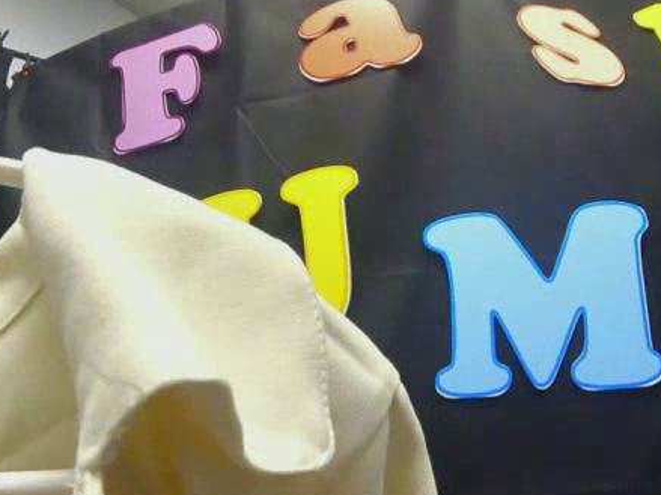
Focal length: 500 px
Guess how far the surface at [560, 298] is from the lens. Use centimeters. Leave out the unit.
60.3
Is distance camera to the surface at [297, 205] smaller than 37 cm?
No
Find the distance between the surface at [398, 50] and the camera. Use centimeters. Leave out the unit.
75.2
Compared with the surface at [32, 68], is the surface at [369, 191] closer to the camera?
Yes
